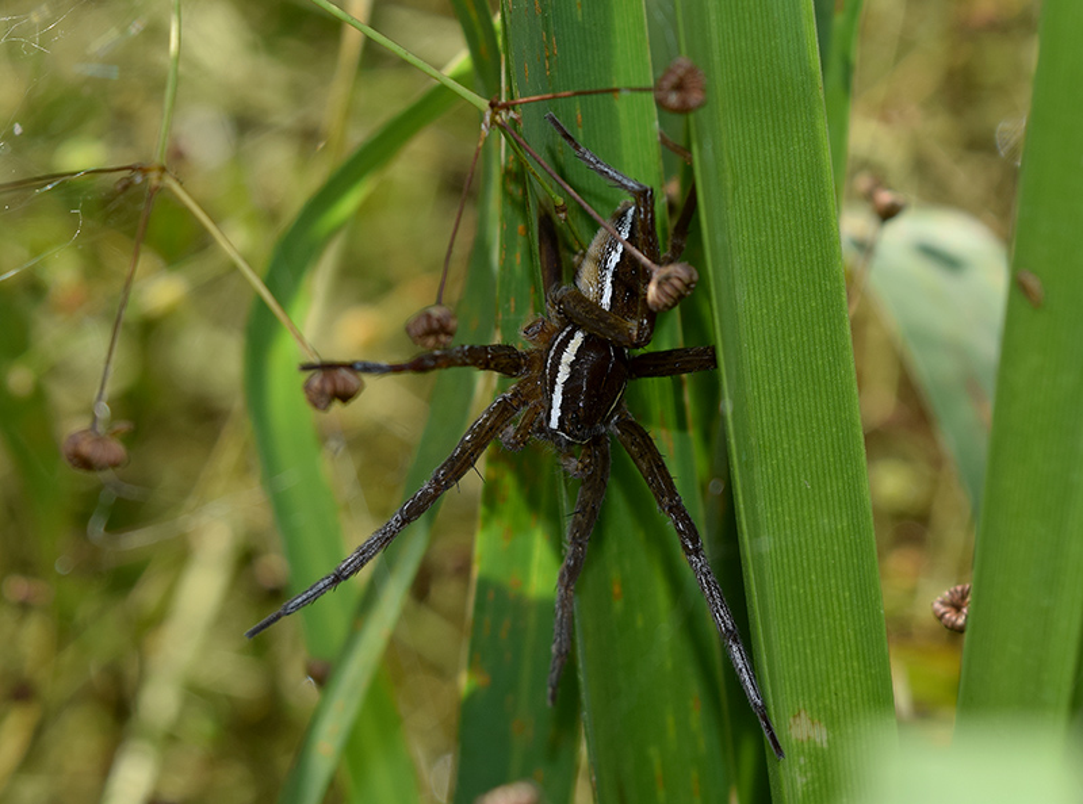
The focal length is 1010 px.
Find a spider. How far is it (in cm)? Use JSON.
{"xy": [577, 401], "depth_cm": 8.1}
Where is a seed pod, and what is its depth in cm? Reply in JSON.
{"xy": [94, 451], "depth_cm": 7.8}
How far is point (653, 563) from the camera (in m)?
0.078
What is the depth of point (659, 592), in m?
0.078
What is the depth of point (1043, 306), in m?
0.070
